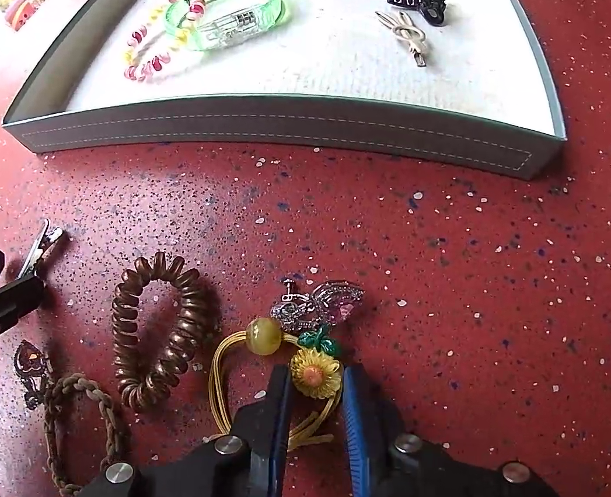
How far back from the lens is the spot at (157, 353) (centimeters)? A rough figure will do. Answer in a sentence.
I'd estimate 13 centimeters.
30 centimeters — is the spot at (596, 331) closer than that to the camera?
yes
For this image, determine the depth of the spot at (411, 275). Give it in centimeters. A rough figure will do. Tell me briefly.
13 centimeters, roughly.
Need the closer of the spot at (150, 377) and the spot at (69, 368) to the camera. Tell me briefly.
Looks like the spot at (150, 377).
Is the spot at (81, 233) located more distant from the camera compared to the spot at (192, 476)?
yes
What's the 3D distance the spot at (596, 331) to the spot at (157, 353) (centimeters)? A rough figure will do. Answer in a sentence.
My estimate is 19 centimeters.
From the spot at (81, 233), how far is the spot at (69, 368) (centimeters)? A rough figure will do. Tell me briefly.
7 centimeters
